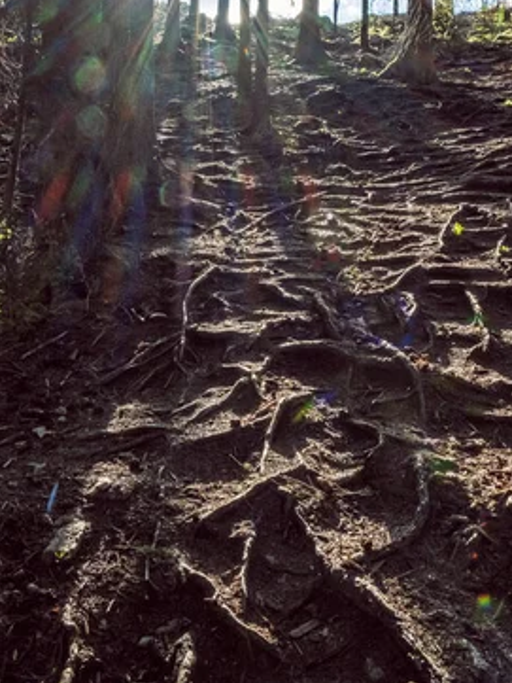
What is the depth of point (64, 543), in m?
3.73
